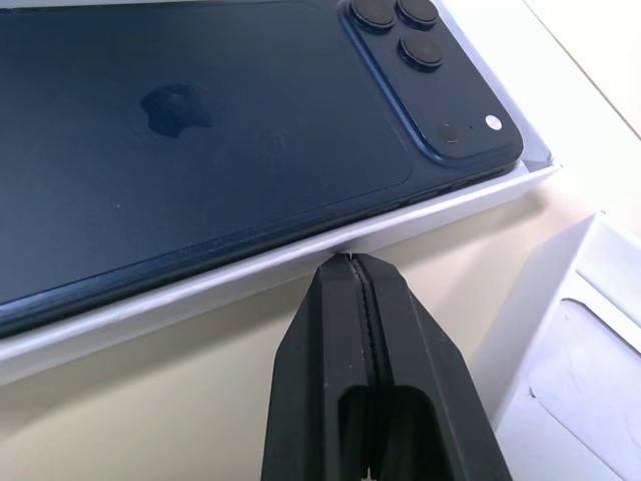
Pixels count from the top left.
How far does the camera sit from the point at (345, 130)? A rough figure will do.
Around 11 cm.
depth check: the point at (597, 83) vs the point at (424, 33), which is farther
The point at (597, 83).
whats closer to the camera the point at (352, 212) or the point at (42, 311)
The point at (42, 311).
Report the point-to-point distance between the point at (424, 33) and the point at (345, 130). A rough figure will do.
Around 6 cm.
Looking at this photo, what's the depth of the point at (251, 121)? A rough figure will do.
Around 10 cm.
